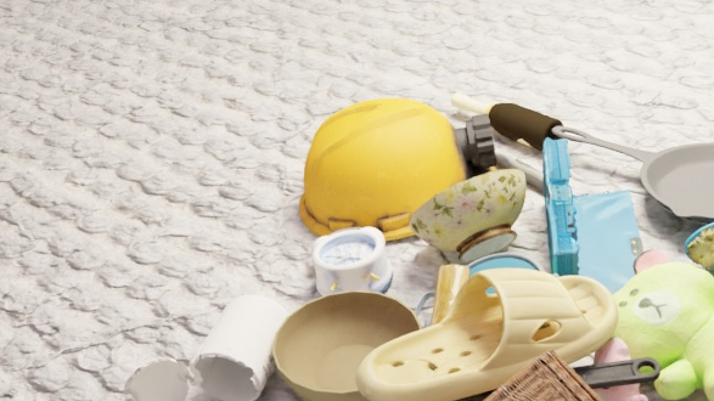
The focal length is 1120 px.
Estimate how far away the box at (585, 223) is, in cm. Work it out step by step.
Edges: (548, 138), (617, 291)
True span ≈ 18.8 cm
Span in pixels = sqrt((617 - 548)^2 + (291 - 138)^2) = 168 px
Distance from the camera = focal length * true span / span in pixels = 1120 * 18.8 / 168 = 125.3 cm
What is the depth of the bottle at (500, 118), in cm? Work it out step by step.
Edges: (451, 96), (557, 136)
True span ≈ 15.2 cm
Span in pixels = sqrt((557 - 451)^2 + (136 - 96)^2) = 113 px
Distance from the camera = focal length * true span / span in pixels = 1120 * 15.2 / 113 = 150.7 cm
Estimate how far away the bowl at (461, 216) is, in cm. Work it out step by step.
Edges: (412, 229), (526, 186)
True span ≈ 13.9 cm
Span in pixels = sqrt((526 - 412)^2 + (229 - 186)^2) = 122 px
Distance from the camera = focal length * true span / span in pixels = 1120 * 13.9 / 122 = 127.6 cm
